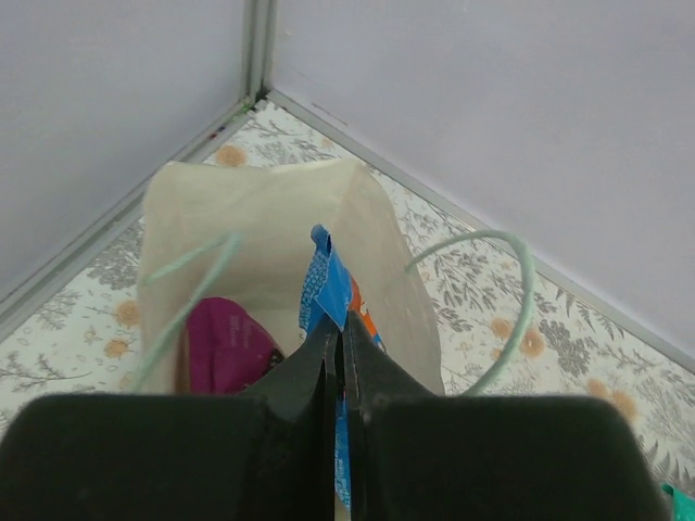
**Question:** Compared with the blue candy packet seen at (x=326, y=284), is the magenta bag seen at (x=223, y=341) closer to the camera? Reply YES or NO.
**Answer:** NO.

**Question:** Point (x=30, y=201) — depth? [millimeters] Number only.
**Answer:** 400

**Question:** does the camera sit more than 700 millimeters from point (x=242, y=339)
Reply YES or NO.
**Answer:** NO.

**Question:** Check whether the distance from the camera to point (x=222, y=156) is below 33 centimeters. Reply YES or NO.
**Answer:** NO.

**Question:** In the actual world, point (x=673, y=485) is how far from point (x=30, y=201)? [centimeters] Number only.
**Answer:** 78.6

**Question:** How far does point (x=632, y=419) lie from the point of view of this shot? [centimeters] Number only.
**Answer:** 53.9

